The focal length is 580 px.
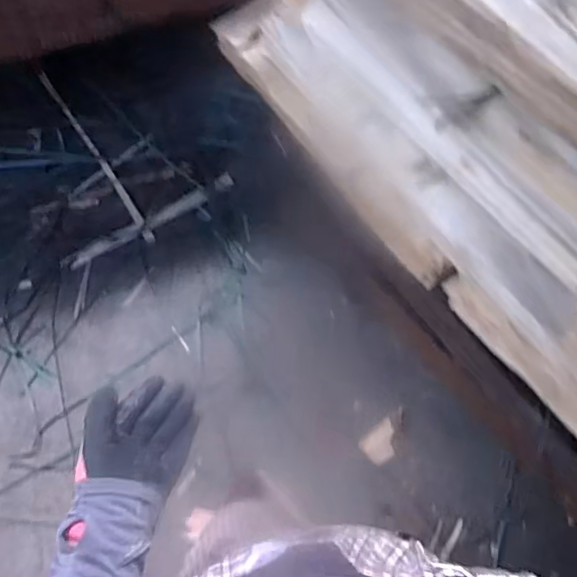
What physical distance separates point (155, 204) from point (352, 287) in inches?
22.54

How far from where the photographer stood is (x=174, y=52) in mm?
1608

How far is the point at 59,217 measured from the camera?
1540 millimetres

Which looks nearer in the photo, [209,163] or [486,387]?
[486,387]

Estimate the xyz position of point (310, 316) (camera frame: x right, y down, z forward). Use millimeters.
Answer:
(54, 69, 1449)

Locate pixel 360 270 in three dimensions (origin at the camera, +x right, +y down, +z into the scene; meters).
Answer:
(0.177, -0.043, 1.427)

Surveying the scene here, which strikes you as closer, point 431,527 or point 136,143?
point 431,527

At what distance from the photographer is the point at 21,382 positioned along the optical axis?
136.2 cm

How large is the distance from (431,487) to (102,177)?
1156mm

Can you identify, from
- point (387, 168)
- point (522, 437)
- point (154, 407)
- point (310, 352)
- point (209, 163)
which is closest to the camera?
point (154, 407)

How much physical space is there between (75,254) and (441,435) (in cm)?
101.9

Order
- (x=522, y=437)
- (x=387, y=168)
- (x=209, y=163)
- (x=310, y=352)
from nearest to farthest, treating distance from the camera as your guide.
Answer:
(x=387, y=168), (x=522, y=437), (x=310, y=352), (x=209, y=163)

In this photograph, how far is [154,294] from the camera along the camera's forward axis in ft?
4.831

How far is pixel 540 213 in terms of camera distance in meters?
0.758

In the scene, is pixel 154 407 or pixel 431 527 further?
pixel 431 527

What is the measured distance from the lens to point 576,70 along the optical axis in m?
0.581

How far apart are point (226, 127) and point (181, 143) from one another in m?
0.133

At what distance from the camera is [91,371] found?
1.373m

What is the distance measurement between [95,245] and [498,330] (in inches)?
40.01

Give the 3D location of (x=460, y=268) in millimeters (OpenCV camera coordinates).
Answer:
(303, -34, 1017)

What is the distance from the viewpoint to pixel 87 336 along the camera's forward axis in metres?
1.410

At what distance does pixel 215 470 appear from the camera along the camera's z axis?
1.307 meters

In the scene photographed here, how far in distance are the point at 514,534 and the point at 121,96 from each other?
1.494 meters
